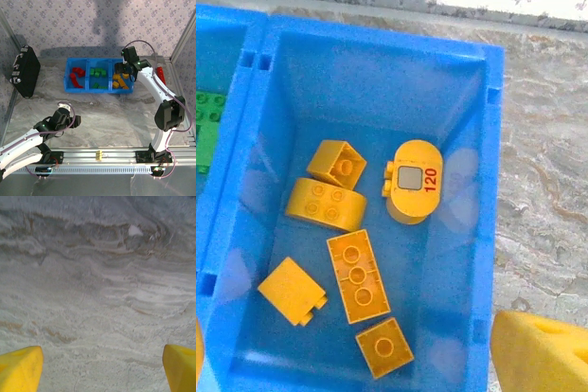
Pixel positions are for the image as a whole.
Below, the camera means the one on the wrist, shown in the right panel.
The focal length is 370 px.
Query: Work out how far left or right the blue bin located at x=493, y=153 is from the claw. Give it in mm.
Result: 86 mm to the right, roughly.
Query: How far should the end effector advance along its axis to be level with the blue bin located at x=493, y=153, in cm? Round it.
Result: About 13 cm.
